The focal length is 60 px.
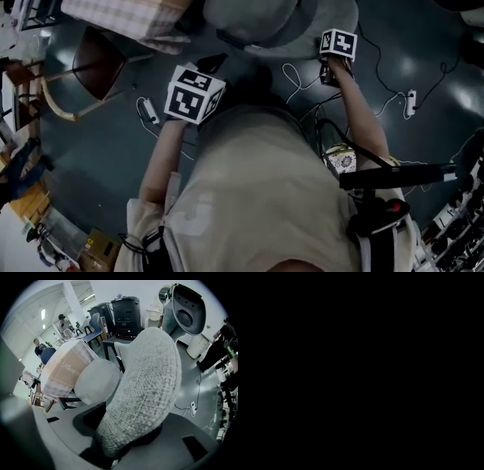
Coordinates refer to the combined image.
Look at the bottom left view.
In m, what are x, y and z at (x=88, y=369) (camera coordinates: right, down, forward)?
(-0.266, -0.064, 0.475)

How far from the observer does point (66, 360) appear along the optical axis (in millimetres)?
393

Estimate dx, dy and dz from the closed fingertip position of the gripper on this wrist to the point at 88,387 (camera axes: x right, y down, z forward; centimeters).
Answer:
(-21.1, 2.8, 28.6)

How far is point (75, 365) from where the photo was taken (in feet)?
1.635

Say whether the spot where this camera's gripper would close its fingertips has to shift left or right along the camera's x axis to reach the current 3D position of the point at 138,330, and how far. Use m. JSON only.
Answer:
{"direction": "right", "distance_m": 0.502}

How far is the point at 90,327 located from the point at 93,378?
1.442 metres

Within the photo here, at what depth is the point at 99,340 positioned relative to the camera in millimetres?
1544

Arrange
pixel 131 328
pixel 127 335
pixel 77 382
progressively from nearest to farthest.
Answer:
pixel 77 382 → pixel 131 328 → pixel 127 335

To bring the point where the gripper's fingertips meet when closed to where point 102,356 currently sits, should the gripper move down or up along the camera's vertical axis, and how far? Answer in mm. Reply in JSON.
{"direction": "up", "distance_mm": 513}

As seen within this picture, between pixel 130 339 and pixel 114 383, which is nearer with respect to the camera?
pixel 114 383

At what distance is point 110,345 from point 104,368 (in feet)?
0.659

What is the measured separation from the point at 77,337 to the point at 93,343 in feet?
1.731

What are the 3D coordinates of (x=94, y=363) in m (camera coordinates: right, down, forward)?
(-0.216, -0.119, 0.500)

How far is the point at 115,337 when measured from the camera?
1495 millimetres

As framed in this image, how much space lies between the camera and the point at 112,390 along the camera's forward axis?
0.357 meters

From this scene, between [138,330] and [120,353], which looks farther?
[138,330]

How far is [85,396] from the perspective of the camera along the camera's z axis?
0.363 metres

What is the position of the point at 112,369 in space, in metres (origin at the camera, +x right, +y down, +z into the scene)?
(-0.046, -0.061, 0.457)

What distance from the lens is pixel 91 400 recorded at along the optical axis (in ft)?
1.134

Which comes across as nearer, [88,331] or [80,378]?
[80,378]

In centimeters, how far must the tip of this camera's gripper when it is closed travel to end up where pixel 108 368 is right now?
37.0

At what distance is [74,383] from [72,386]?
0.038 m

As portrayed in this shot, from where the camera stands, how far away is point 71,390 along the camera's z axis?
0.519m

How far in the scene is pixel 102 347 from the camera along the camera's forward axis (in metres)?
1.360

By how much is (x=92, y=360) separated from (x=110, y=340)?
1.177m

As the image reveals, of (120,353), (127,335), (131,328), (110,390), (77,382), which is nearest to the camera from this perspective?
(120,353)

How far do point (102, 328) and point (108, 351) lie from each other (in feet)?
2.254
